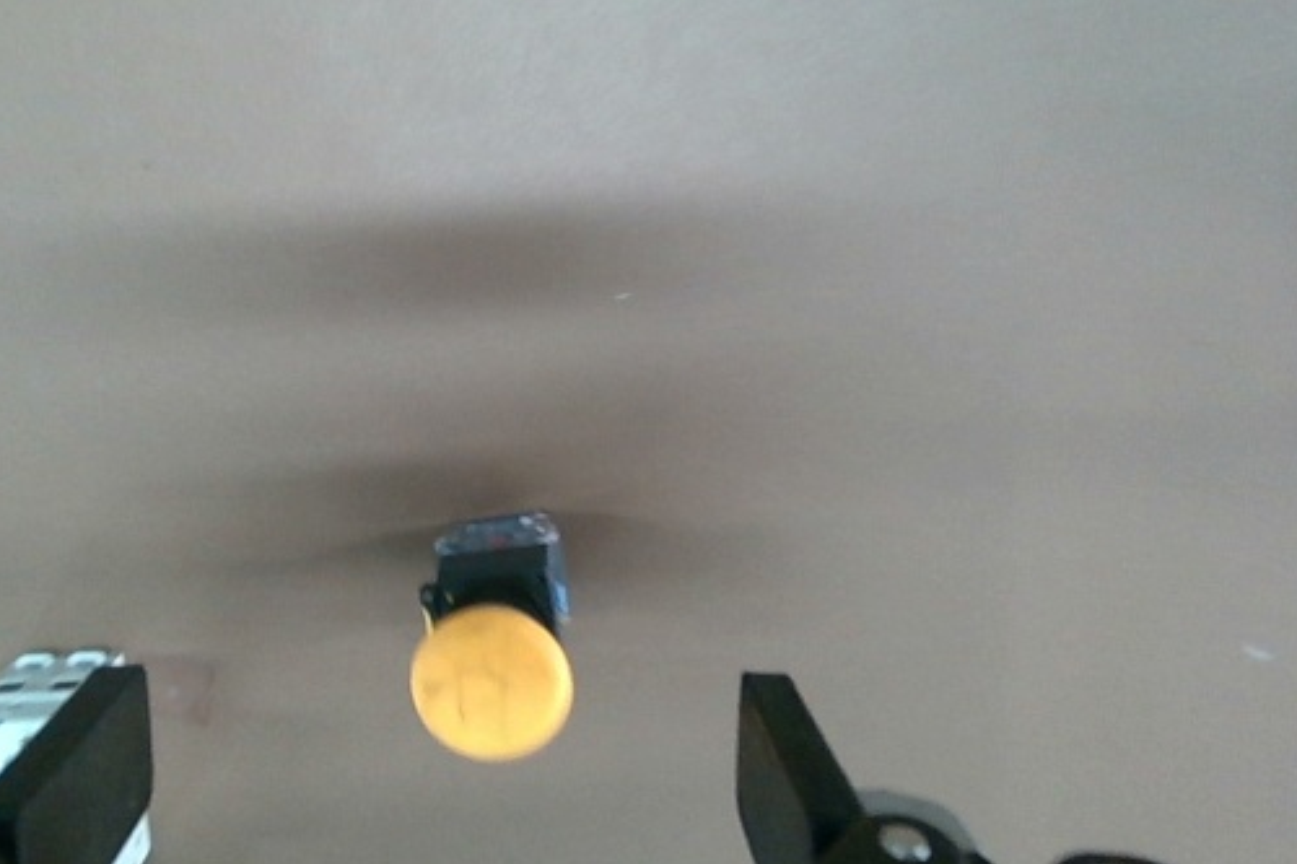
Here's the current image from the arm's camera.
> Camera-to-yellow button at 488,673 range? No need to be exact. Reply in plain English.
The distance from the camera to the yellow button at 488,673 is 24 cm.
> How wide is the yellow button at 488,673 where the fingers would close on it? No need to be exact. Reply in plain English.
The real width of the yellow button at 488,673 is roughly 4 cm.
